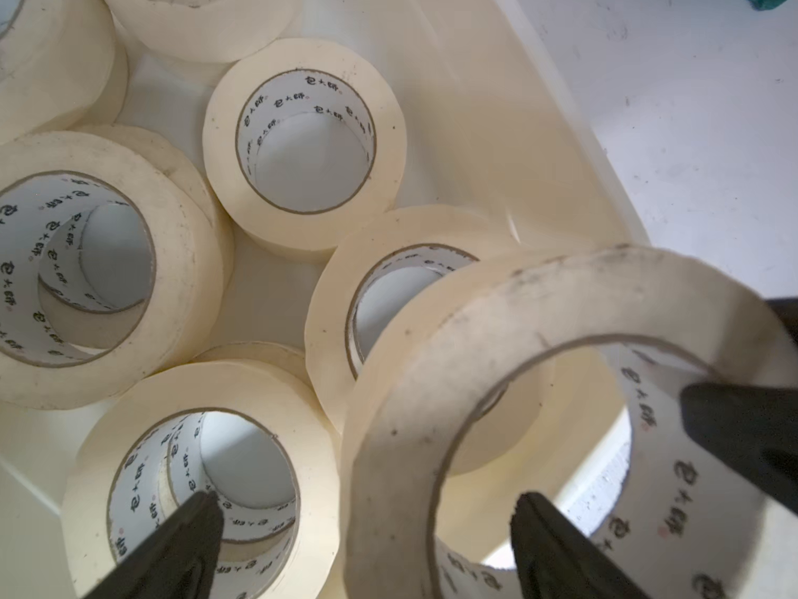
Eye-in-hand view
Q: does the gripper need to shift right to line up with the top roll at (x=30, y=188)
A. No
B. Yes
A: A
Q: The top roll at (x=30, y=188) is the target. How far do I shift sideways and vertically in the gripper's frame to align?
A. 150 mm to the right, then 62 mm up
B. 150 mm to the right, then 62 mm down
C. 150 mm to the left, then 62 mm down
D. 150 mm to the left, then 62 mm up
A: D
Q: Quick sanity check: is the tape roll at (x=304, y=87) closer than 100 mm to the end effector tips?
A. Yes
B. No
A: B
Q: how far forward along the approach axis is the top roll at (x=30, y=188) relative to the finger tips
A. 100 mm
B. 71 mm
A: A
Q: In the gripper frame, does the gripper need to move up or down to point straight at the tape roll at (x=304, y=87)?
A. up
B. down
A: A
